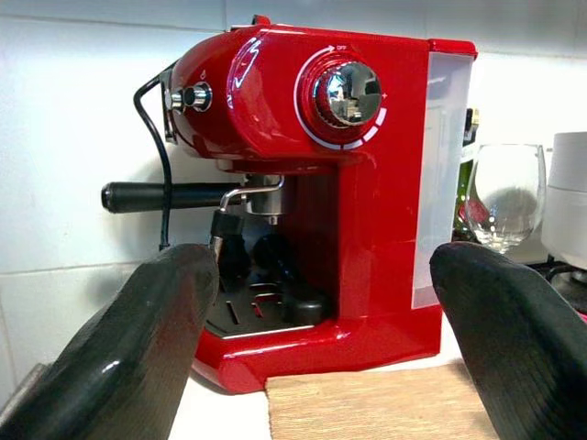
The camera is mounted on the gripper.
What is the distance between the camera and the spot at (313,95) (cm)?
25.2 centimeters
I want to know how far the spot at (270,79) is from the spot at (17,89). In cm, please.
31.7 centimeters
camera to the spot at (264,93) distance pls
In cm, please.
24.8 centimeters
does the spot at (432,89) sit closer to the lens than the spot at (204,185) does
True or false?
True
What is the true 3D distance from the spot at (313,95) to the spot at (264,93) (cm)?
3.3 centimeters
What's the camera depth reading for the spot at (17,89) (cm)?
39.5 centimeters
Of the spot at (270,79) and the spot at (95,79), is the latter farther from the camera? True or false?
True
